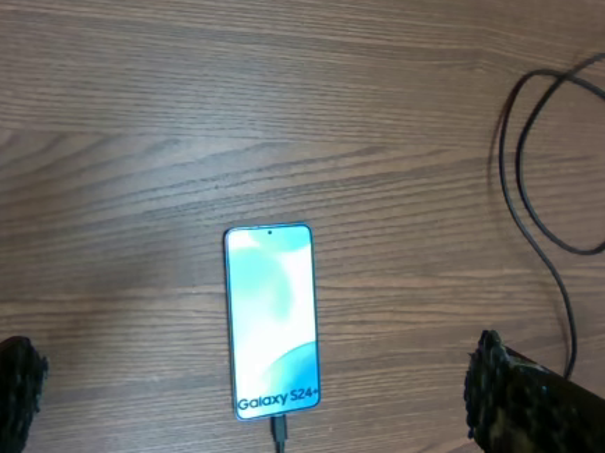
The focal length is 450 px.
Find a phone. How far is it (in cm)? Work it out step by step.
Position in the image: (271, 298)
Endpoints: (267, 226), (278, 413)
Size in pixels = sqrt((278 - 267)**2 + (413 - 226)**2) = 187 px
True size ~ 15.6 cm
Distance from the camera = focal length * true size / size in pixels = 450 * 15.6 / 187 = 37.5 cm
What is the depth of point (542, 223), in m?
0.475
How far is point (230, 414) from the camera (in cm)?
37.3
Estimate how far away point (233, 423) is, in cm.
37.4
